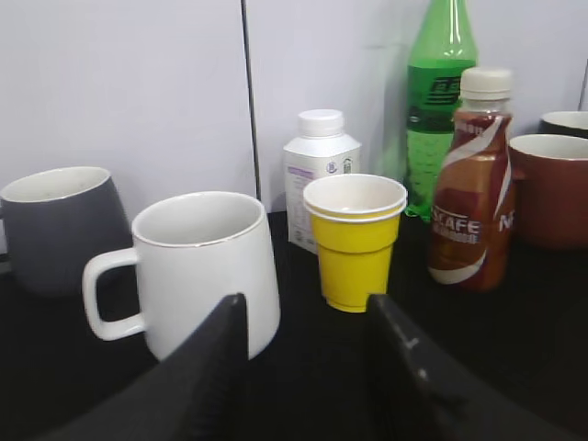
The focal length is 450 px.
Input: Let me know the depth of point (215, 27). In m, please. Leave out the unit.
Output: 0.398
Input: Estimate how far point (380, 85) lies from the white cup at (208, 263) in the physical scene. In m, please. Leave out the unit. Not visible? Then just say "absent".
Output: 0.299
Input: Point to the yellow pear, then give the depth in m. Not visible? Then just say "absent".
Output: absent
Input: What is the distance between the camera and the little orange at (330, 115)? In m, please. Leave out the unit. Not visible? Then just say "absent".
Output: absent
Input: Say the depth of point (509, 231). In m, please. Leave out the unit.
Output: 0.318
